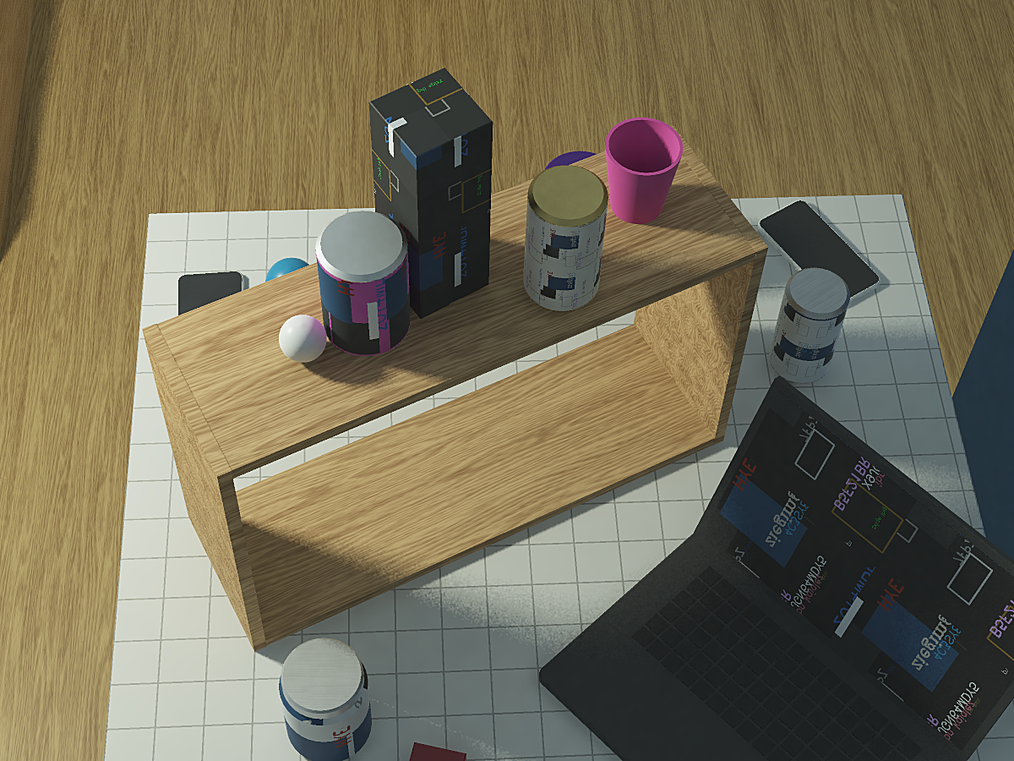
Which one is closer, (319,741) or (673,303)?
(319,741)

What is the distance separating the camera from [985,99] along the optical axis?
3.10 m

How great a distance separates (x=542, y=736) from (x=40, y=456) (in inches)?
49.98

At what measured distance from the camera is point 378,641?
166.6 centimetres

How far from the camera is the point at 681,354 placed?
1787 millimetres

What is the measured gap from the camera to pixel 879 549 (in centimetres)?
158.7

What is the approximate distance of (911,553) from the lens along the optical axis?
5.134 ft

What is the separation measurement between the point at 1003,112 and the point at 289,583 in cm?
189.6

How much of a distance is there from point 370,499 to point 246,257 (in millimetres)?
353

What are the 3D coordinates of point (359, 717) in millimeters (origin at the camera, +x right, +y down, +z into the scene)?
(-131, 299, 1545)

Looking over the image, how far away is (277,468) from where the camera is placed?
1774 mm

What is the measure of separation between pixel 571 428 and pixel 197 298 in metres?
0.43

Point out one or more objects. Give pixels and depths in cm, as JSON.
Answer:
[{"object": "can", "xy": [364, 282], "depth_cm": 138.1}]

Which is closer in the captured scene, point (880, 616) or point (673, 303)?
point (880, 616)

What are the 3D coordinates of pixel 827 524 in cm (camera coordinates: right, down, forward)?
(29.9, 13.4, 161.7)

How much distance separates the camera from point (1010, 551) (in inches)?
85.35

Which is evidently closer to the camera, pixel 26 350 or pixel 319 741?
pixel 319 741

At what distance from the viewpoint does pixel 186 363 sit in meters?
1.46
